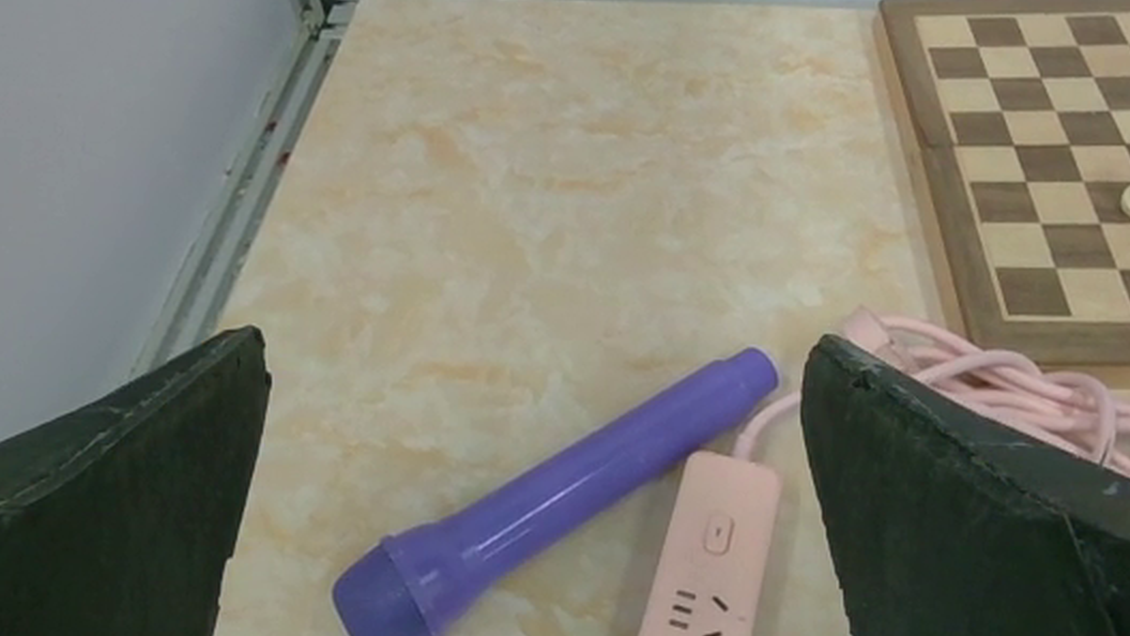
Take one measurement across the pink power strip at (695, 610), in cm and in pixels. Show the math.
Physical span ≈ 4.3 cm
Edges: (648, 598), (752, 625)
Span in the image = sqrt((752 - 648)^2 + (625 - 598)^2) = 107 px
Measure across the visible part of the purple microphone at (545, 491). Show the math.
Physical span ≈ 22.5 cm
Edges: (349, 632), (742, 351)
Span in the image = sqrt((742 - 349)^2 + (632 - 351)^2) = 483 px
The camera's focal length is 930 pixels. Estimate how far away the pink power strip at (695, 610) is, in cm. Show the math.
Distance from the camera = focal length * physical span / span in the image = 930 * 4.3 / 107 = 37.4 cm
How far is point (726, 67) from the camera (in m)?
0.636
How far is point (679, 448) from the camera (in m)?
0.436
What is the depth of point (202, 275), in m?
0.589
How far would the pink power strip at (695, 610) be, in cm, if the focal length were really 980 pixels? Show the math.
Distance from the camera = focal length * physical span / span in the image = 980 * 4.3 / 107 = 39.4 cm
